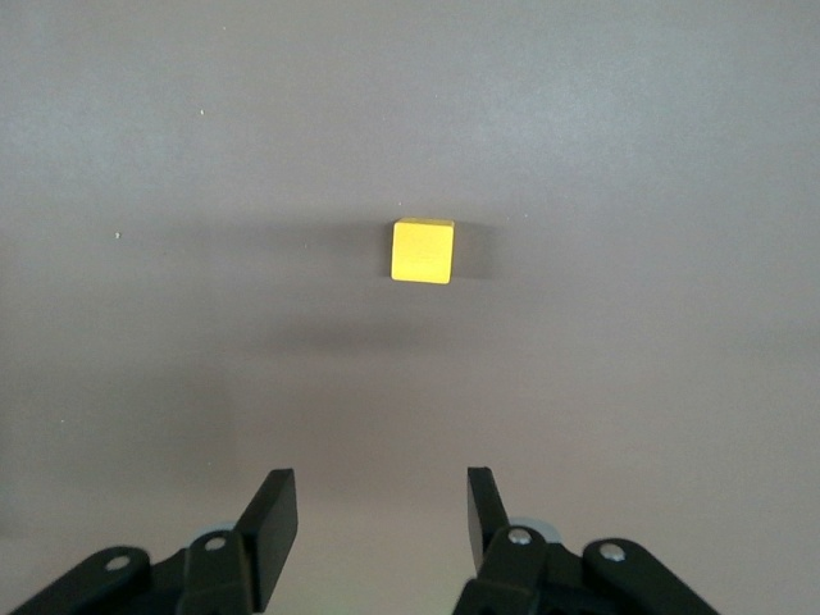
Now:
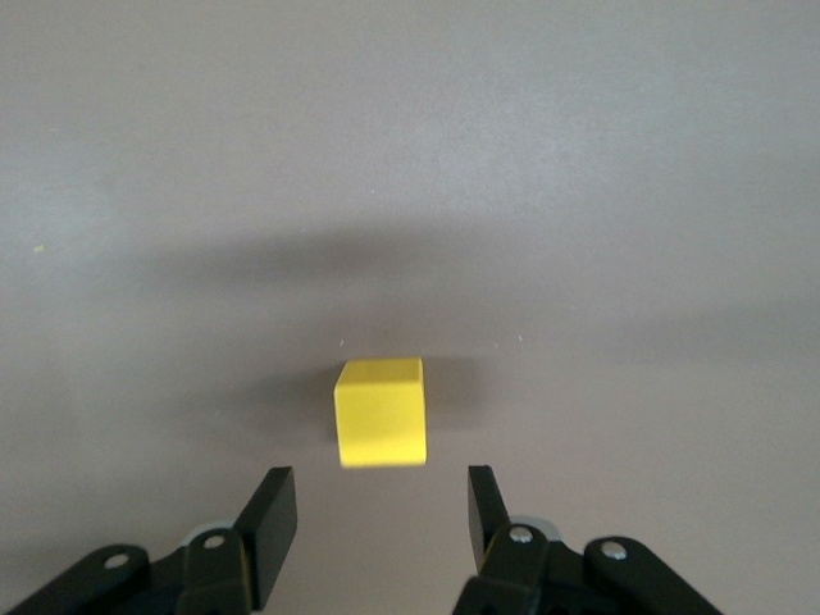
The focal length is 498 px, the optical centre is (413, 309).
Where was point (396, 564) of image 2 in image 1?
[415, 375]
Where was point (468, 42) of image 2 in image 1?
out of view
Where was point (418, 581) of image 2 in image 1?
[429, 390]
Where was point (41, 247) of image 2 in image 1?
[201, 110]
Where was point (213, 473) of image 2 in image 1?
[295, 289]
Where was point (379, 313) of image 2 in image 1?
[429, 184]
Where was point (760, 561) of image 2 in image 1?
[679, 408]
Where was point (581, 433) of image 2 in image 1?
[561, 292]
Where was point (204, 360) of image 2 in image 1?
[301, 205]
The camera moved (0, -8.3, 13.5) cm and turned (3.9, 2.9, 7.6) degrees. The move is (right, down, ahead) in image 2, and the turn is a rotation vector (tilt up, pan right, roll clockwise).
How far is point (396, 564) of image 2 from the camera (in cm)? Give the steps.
Same point in image 1: (415, 375)
Lens distortion: small
Corrected for the turn = (415, 375) rotated by (-3.9, -2.9, -7.6) degrees = (401, 411)
Parallax in y = 411 - 564 = -153 px
Pixels from centre = 411 - 309 = 102 px
Depth = (focal length * move down - pixels from centre * move ahead) / parallax = (498 * (-8.3) - 102 * 13.5) / (-153) = (-4133.4 - 1377) / (-153) = -5510.4 / (-153) = 36.0 cm
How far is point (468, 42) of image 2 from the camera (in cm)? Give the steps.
Same point in image 1: out of view, so can't triangulate
Estimated depth: about 27.8 cm
